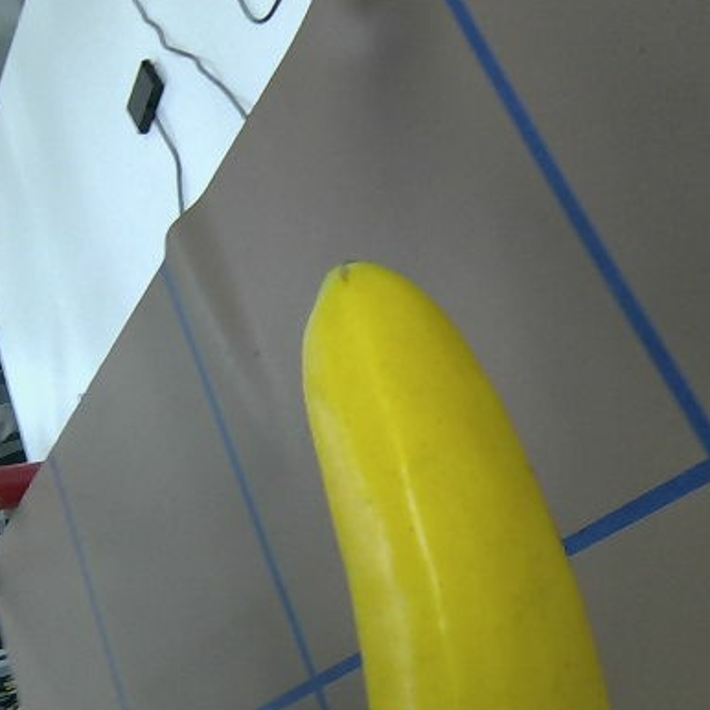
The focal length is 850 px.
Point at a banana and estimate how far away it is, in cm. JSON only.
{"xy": [490, 707], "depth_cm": 14.5}
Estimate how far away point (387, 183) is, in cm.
54.6
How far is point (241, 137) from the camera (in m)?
0.665
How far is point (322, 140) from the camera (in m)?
0.592
